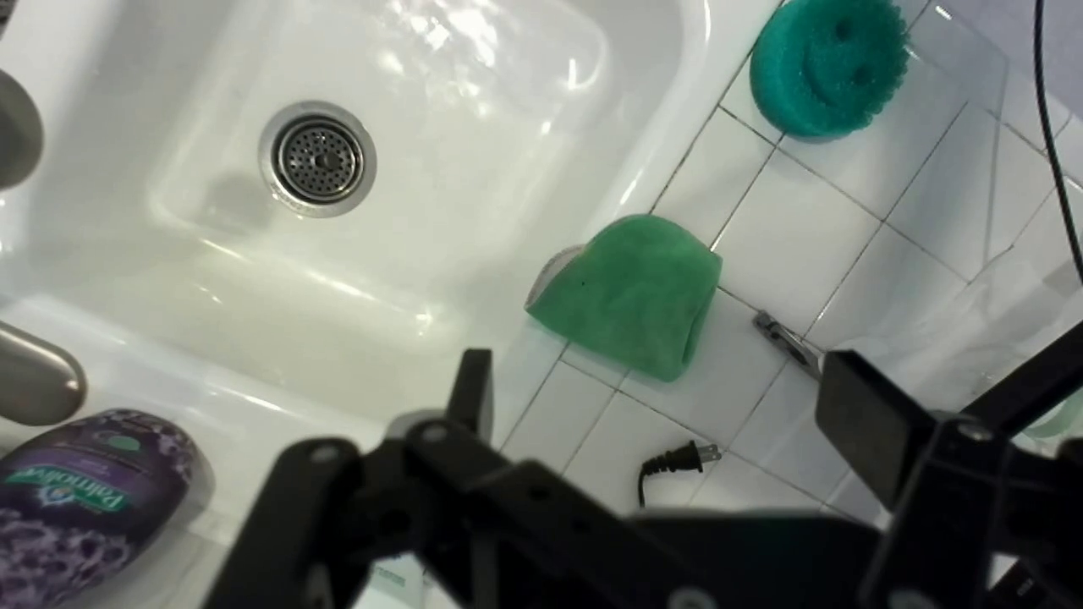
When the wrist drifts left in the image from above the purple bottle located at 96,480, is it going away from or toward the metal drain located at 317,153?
away from
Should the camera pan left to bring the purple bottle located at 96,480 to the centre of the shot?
yes
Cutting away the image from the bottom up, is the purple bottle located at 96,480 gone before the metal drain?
yes
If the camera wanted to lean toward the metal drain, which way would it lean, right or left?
left
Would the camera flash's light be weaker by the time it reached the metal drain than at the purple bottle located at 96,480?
yes
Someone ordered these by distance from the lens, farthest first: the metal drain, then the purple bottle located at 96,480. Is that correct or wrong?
correct
